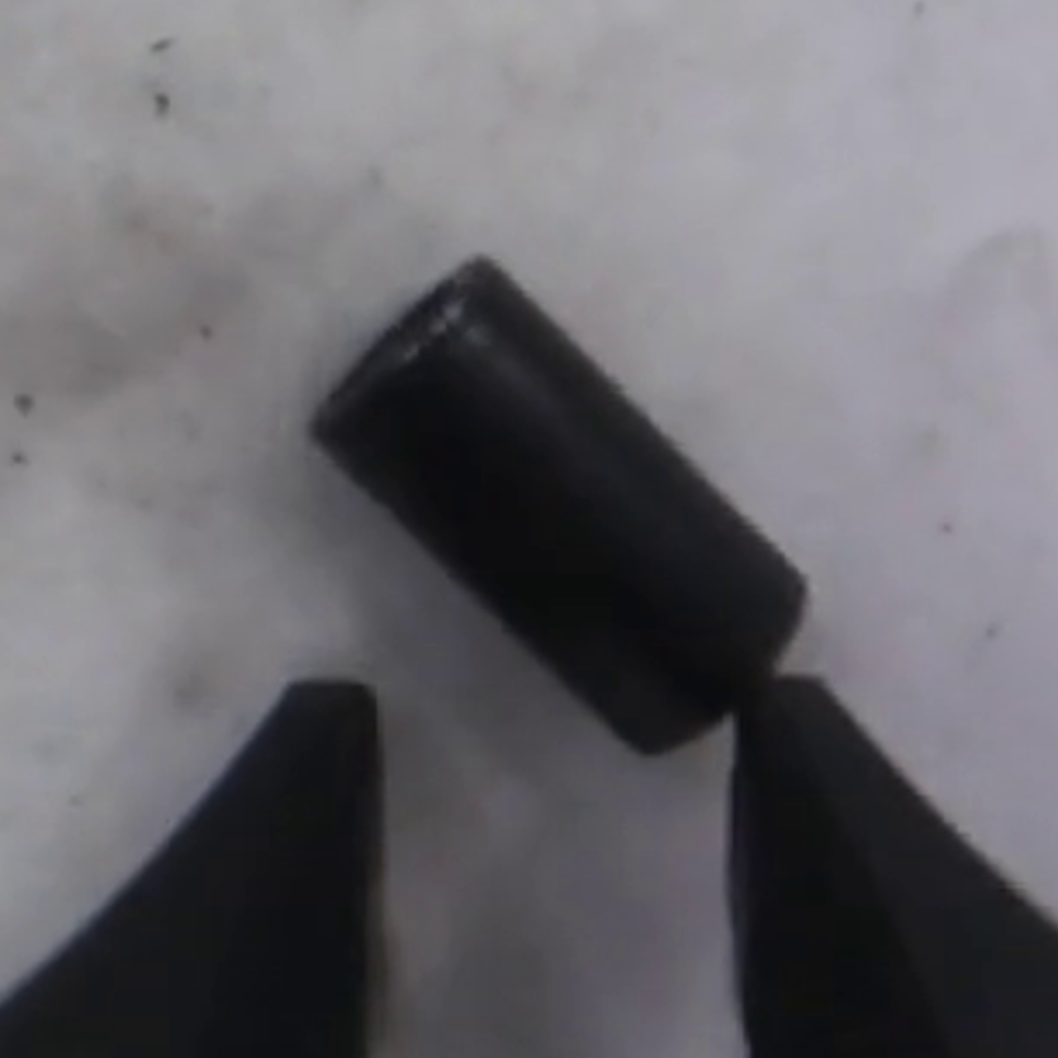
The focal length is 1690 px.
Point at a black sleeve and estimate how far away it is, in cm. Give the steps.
Position in the image: (558, 499)
Opposite edges: (481, 599), (654, 425)
Size in pixels = √((654 − 481)² + (599 − 425)²) = 245 px
Real size ≈ 1.7 cm
Depth = focal length × real size / size in pixels = 1690 × 1.7 / 245 = 11.7 cm
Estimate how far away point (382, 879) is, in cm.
13.0
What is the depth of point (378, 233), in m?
0.124
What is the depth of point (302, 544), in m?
0.126
